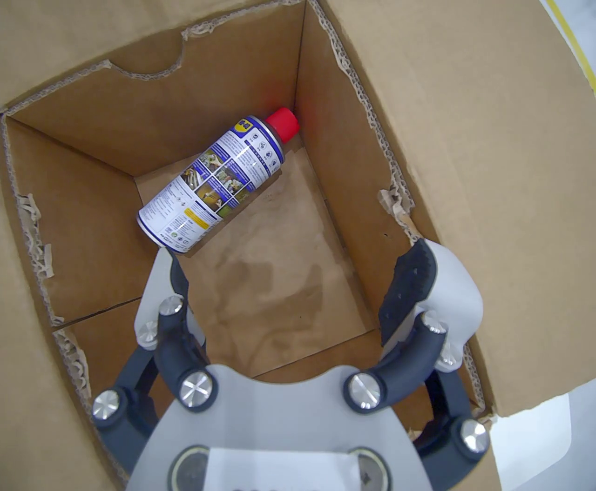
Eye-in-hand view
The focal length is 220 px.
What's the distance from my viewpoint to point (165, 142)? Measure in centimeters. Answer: Close to 23.4 cm.
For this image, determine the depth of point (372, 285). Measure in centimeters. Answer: That's 24.2 cm.
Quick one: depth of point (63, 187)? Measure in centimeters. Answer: Its depth is about 16.7 cm.
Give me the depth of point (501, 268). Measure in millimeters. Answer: That's 119 mm.
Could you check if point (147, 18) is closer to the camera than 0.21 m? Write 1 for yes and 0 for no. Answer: 1
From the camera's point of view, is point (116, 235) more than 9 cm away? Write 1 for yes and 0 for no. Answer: 1
